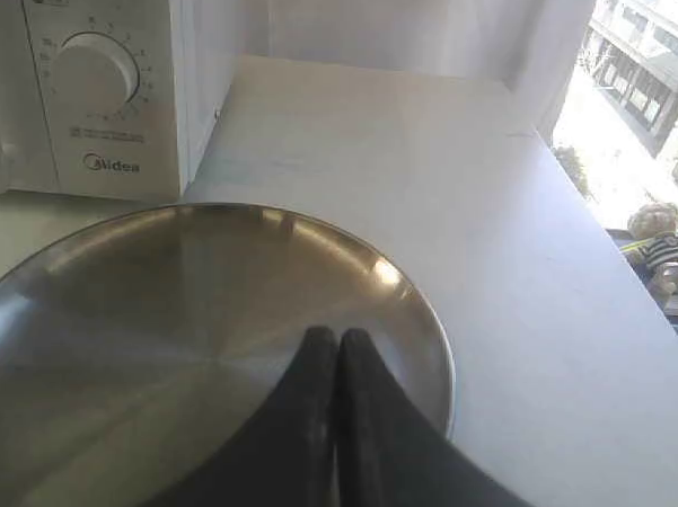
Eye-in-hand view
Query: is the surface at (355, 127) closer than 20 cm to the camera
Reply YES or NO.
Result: NO
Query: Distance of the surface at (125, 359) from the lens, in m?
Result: 0.276 m
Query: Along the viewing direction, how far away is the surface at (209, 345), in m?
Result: 0.289 m
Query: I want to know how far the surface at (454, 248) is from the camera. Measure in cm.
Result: 39.3 cm
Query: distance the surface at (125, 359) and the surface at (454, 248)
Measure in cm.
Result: 22.6 cm
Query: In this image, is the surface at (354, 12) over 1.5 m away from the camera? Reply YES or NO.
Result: NO
